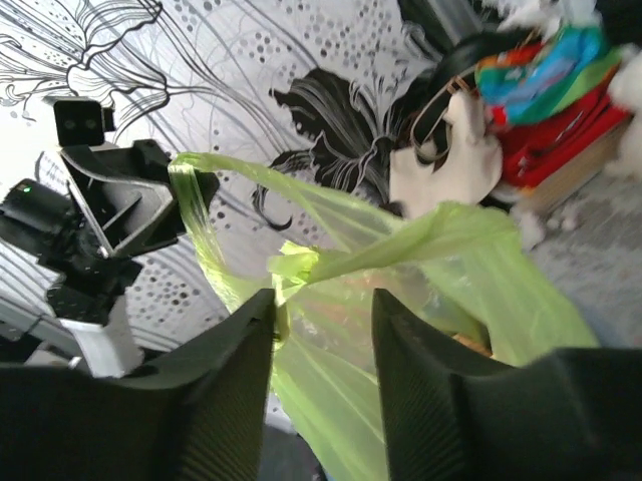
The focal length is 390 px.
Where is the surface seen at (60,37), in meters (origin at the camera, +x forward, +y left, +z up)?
(0.635, 0.432, 0.345)

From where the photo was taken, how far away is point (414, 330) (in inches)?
3.86

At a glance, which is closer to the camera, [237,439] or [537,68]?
[237,439]

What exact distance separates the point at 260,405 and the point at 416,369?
0.202 feet

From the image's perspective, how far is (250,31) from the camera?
0.734 metres

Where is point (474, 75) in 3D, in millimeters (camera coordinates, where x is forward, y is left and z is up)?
(721, -284, 318)

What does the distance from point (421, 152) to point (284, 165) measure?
29.3 cm

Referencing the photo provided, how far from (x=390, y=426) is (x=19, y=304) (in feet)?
2.870

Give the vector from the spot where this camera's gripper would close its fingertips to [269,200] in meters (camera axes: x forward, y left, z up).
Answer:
(0.710, 0.117, 0.118)

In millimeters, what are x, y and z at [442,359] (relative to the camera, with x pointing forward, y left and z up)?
(78, -24, -23)

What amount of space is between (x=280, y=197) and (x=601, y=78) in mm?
622

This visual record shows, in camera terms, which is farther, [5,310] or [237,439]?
[5,310]

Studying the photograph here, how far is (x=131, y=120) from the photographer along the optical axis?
710 millimetres

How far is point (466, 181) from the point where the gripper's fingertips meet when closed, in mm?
619

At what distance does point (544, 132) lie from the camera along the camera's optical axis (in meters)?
0.654

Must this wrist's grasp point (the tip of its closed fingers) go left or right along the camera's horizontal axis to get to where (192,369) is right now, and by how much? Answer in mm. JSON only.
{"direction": "left", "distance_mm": 25}

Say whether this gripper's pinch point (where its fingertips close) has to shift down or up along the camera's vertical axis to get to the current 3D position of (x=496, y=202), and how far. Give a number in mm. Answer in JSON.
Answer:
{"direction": "up", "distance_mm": 100}

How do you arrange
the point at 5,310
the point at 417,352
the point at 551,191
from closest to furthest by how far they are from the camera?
1. the point at 417,352
2. the point at 551,191
3. the point at 5,310

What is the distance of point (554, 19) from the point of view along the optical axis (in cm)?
69.1

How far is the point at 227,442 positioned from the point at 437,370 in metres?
0.047

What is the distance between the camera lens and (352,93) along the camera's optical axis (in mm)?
847

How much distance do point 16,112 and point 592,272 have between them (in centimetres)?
96.8

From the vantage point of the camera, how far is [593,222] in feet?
2.111

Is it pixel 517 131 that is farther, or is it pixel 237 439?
pixel 517 131

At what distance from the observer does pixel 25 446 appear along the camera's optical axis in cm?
3.3

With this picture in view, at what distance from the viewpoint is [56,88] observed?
655 millimetres

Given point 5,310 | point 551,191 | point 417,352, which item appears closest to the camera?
point 417,352
